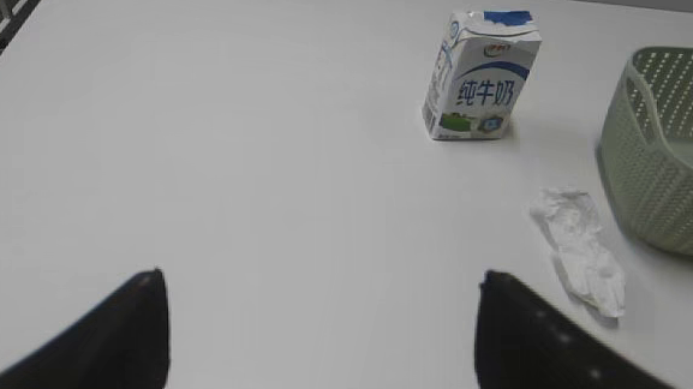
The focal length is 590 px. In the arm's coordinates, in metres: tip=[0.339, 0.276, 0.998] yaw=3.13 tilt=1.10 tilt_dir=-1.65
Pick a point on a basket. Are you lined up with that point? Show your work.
Basket: at (646, 147)
Where the gripper would land if lowered vertically: below the picture
Error right in the picture ≈ 0.255 m
Error up in the picture ≈ 0.235 m
Picture right, in the arm's axes = (cos(yaw), sin(yaw)) = (cos(3.13), sin(3.13)) = (-1.000, 0.012)
Picture up, in the arm's axes = (-sin(yaw), cos(yaw)) = (-0.012, -1.000)
Move = error right × picture right + error up × picture up = 0.255 × (-1.000, 0.012) + 0.235 × (-0.012, -1.000) = (-0.258, -0.232) m
Target = tip + move = (0.339, 0.276) + (-0.258, -0.232) = (0.081, 0.044) m
Distance to move = √((-0.258)² + (-0.232)²) = 0.347 m
Lined up (within 0.02 m)? 0.347 ≥ 0.02, so no
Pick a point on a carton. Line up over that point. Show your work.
Carton: at (489, 49)
Where the gripper would land if lowered vertically: below the picture
Error right in the picture ≈ 0.152 m
Error up in the picture ≈ 0.314 m
Picture right, in the arm's axes = (cos(yaw), sin(yaw)) = (cos(3.13), sin(3.13)) = (-1.000, 0.012)
Picture up, in the arm's axes = (-sin(yaw), cos(yaw)) = (-0.012, -1.000)
Move = error right × picture right + error up × picture up = 0.152 × (-1.000, 0.012) + 0.314 × (-0.012, -1.000) = (-0.156, -0.312) m
Target = tip + move = (0.339, 0.276) + (-0.156, -0.312) = (0.183, -0.036) m
Distance to move = √((-0.156)² + (-0.312)²) = 0.349 m
Lined up before moving (within 0.02 m)? 0.349 ≥ 0.02, so no
